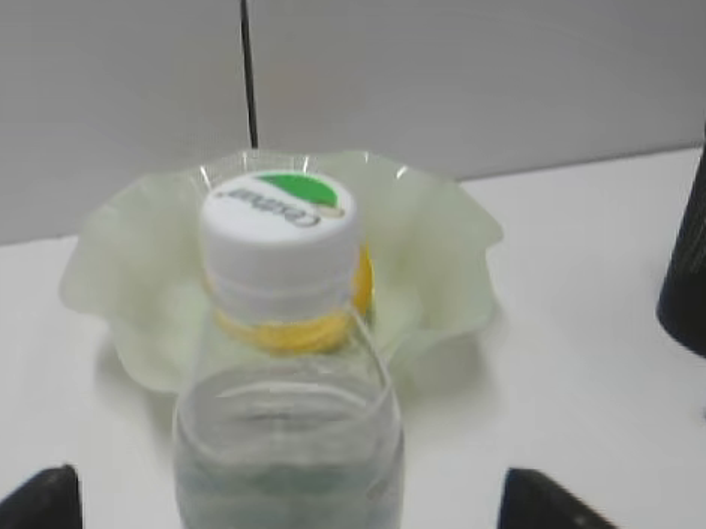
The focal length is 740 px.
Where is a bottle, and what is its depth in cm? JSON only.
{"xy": [288, 430], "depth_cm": 15.8}
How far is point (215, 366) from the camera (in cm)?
16.2
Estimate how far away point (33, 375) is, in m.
0.371
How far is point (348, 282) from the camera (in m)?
0.145
